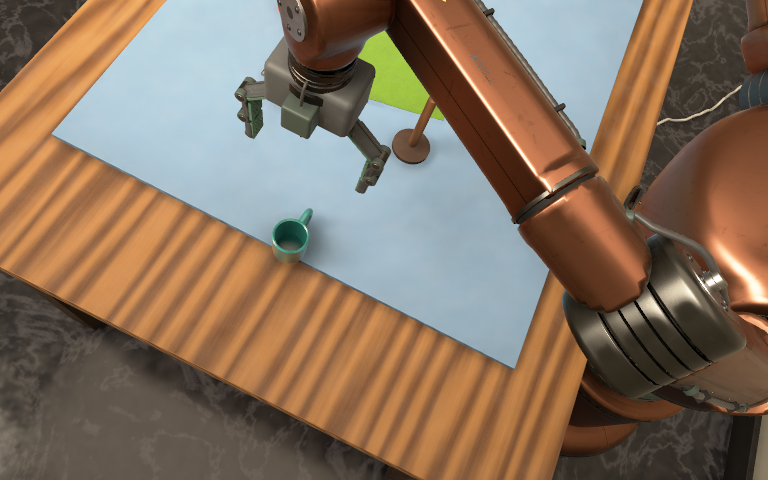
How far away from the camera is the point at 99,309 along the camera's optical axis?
0.827 metres

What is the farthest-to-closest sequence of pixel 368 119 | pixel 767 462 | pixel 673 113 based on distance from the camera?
pixel 673 113, pixel 767 462, pixel 368 119

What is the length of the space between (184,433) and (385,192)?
924mm

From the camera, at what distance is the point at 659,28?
1.264 metres

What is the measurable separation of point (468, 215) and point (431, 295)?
16.3 centimetres

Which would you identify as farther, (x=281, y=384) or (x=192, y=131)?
(x=192, y=131)

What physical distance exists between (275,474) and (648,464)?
3.562ft

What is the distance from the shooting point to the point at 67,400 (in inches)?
56.88

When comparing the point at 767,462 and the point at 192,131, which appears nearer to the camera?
the point at 192,131

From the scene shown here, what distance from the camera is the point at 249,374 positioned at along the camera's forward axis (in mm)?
836

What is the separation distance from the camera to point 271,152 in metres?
0.956

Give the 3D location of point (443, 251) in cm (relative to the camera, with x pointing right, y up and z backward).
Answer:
(10.0, -1.9, -95.4)

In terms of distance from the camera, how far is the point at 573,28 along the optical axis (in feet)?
3.920

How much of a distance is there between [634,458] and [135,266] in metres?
1.514

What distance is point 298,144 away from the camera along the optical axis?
0.971 m

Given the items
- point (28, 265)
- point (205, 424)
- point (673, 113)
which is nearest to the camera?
point (28, 265)

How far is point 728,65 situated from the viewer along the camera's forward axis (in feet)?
7.717

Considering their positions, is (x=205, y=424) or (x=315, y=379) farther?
(x=205, y=424)

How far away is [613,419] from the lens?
1281mm

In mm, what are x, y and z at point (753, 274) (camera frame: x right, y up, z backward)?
(460, -43, -709)

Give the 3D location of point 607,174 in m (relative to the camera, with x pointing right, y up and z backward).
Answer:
(0.429, 0.126, -1.093)

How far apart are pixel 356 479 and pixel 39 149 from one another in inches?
43.29

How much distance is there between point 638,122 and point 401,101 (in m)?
0.497
